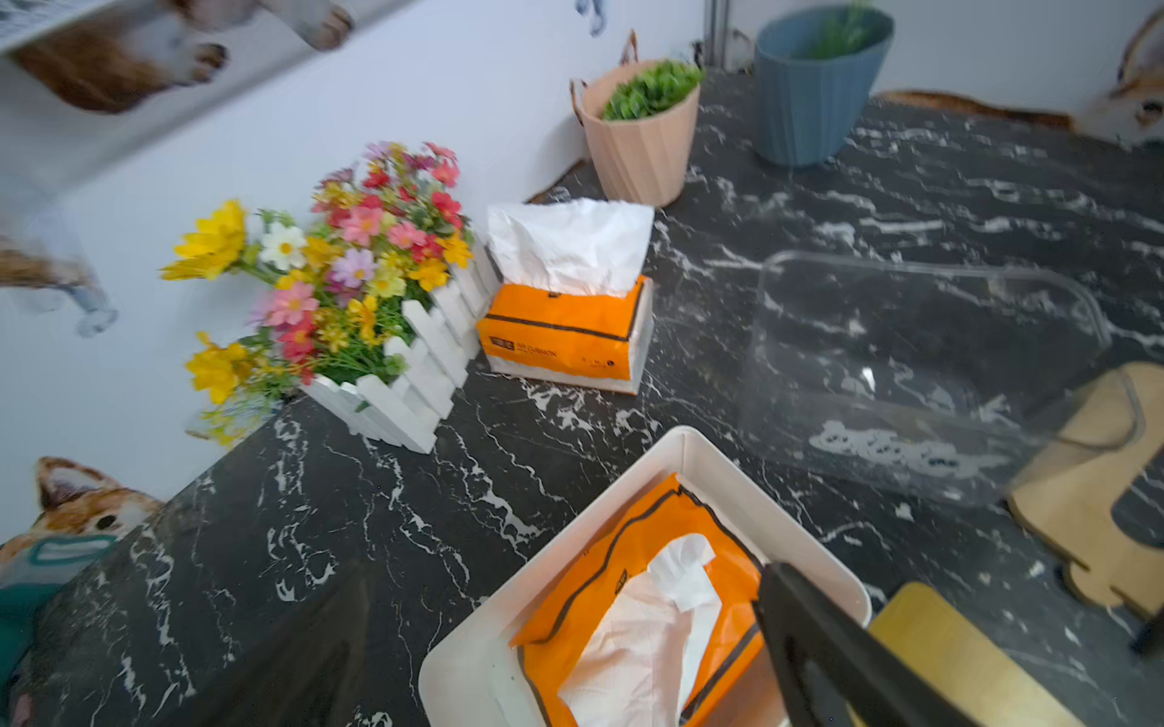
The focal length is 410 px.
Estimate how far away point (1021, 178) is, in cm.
43.7
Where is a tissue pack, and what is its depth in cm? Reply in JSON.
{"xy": [555, 337], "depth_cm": 36.4}
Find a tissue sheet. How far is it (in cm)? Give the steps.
Position in the image: (571, 248)
Opposite edges: (487, 243), (646, 249)
Span in the image = √((646 − 487)² + (249 − 243)²) = 159 px
True span ≈ 13.9 cm
Depth = focal length × true span ÷ span in the image = 410 × 13.9 ÷ 159 = 35.8 cm
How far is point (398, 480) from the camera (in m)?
0.40
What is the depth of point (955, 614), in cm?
25.7
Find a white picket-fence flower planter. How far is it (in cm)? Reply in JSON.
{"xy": [402, 415], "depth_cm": 35.8}
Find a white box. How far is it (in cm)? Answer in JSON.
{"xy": [474, 690], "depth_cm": 26.5}
